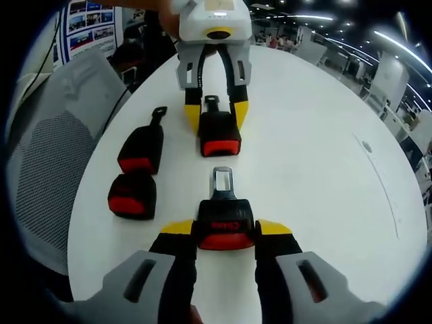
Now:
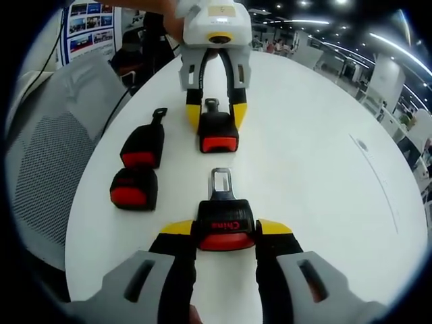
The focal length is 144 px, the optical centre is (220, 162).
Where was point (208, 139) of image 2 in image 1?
[209, 142]
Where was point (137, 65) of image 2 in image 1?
[138, 60]
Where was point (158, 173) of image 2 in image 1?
[156, 179]
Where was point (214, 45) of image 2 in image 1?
[213, 41]
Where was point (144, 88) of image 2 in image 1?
[144, 85]
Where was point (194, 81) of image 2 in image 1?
[192, 79]
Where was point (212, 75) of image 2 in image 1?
[212, 72]
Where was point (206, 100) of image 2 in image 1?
[206, 97]
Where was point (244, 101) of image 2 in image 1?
[245, 99]
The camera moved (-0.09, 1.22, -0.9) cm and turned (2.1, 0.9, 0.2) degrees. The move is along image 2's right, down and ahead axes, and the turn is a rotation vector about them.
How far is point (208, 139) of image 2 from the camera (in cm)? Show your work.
In image 1: (209, 142)
Lens distortion: small
With the camera's turn undone = (209, 142) rotated by (-2.1, -0.9, -0.2) degrees = (207, 147)
Parallax in y = 147 − 139 = 8 px, too small to triangulate
Estimated depth ≈ 17.9 cm
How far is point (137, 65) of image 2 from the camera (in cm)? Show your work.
In image 1: (138, 60)
Lens distortion: too large to triangulate
Estimated depth ≈ 114.0 cm
